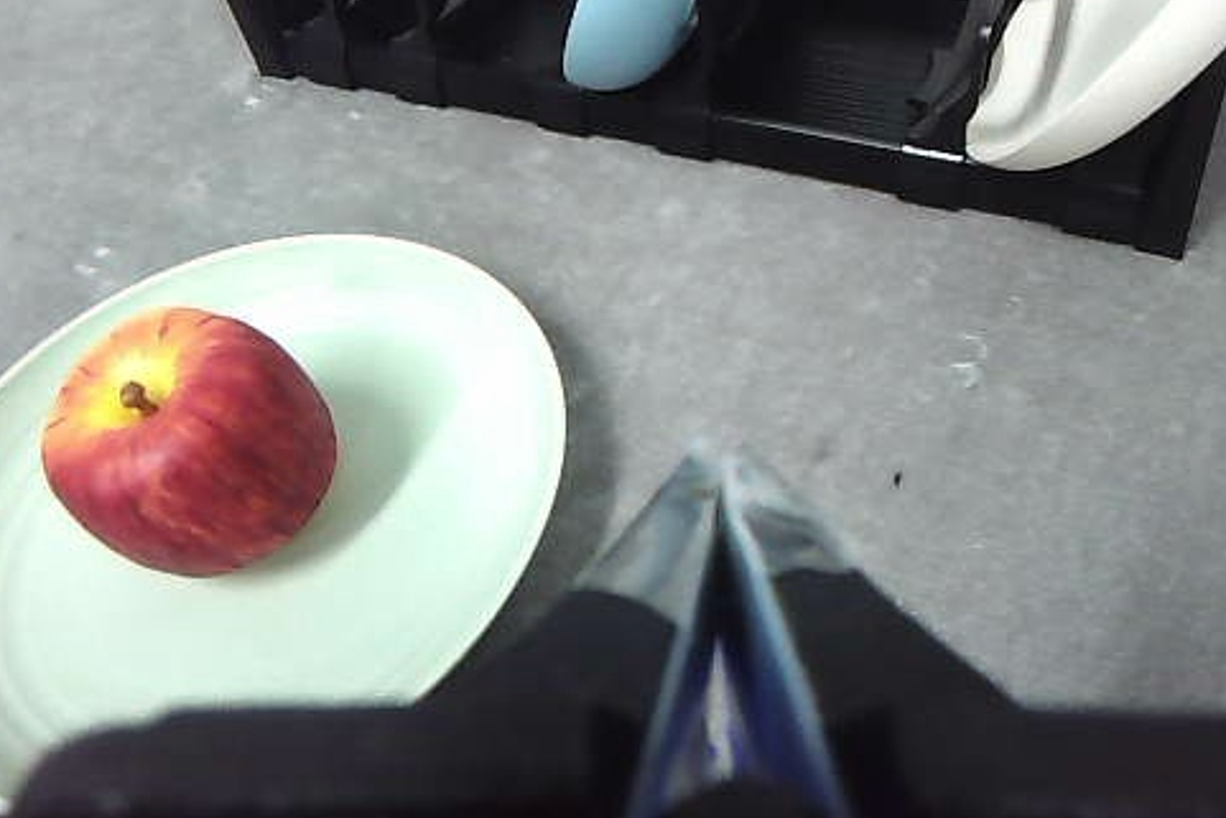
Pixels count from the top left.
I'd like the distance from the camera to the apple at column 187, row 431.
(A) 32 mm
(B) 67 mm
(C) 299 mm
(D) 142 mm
(C)
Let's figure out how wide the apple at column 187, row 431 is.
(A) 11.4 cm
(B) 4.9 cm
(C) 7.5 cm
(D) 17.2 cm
(C)
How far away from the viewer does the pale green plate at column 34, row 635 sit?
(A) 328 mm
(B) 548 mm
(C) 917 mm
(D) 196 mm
(A)
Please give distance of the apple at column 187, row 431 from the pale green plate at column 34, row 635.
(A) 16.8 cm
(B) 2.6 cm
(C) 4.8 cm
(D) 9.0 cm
(D)
